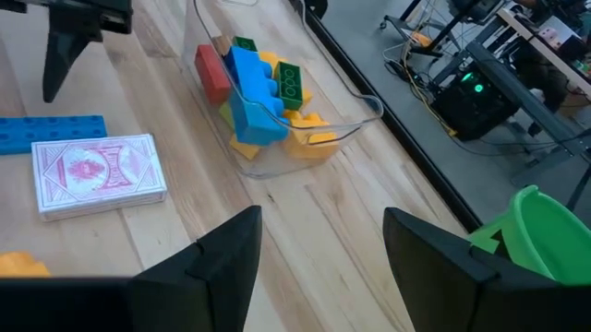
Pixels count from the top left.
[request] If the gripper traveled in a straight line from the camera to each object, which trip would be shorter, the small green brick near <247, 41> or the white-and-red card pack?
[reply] the white-and-red card pack
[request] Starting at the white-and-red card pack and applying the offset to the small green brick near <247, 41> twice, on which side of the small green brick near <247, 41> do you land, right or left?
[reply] right
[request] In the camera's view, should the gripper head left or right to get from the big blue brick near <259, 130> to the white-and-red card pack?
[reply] left
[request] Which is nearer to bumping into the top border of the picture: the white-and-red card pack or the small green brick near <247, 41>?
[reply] the small green brick
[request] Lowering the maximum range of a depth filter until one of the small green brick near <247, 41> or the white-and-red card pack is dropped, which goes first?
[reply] the small green brick
